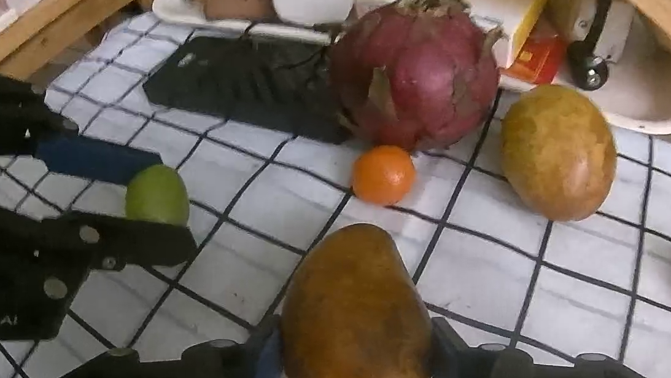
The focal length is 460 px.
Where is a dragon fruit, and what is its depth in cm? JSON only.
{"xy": [415, 77], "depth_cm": 18.0}
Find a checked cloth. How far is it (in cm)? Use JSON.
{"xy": [578, 279], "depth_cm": 18.1}
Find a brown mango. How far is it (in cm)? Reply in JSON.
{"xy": [357, 329], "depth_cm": 12.0}
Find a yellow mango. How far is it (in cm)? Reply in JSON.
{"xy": [557, 150], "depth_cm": 17.4}
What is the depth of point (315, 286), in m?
0.132
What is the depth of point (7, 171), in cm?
25.0
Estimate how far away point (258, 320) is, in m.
0.181
